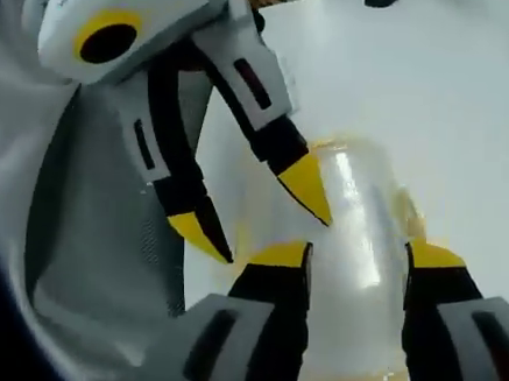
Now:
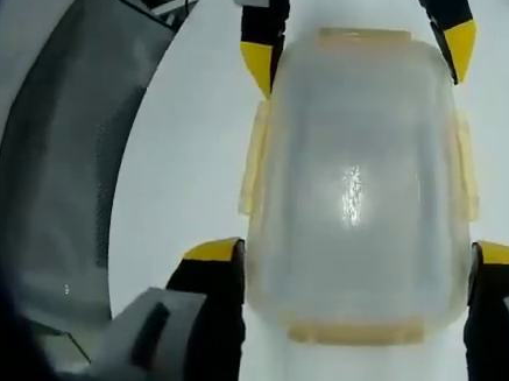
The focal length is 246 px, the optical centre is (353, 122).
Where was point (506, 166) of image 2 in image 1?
[483, 91]
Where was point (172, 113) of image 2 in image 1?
hidden
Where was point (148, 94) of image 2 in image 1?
[210, 111]
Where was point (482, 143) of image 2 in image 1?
[463, 83]
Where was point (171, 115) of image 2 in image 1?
hidden
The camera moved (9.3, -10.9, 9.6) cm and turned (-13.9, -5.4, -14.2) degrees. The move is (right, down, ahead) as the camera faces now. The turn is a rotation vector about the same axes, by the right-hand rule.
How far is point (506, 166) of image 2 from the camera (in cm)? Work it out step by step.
In image 1: (483, 91)
Lens distortion: too large to triangulate
Estimated depth ≈ 19.6 cm
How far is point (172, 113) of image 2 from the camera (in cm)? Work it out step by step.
In image 1: hidden, so can't triangulate
Estimated depth ≈ 21.4 cm
